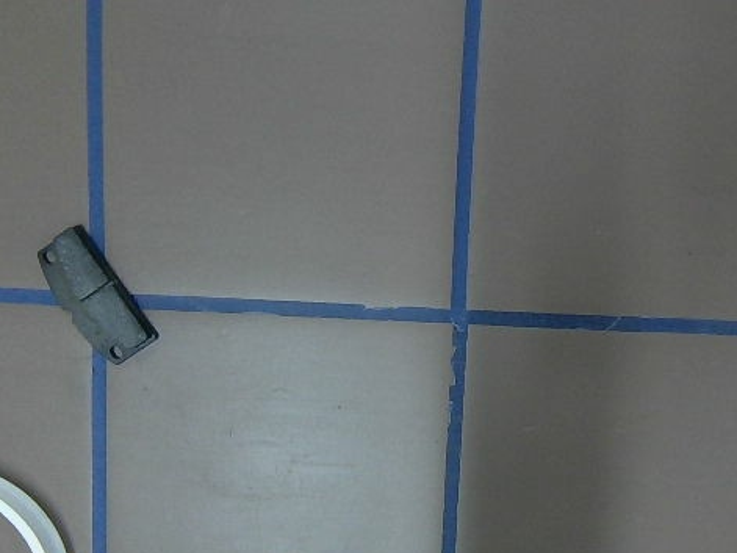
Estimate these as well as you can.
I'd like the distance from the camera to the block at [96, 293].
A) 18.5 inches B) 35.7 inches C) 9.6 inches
A)
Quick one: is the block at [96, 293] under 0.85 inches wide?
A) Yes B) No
B)
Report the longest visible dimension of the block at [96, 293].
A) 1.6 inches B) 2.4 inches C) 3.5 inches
C)
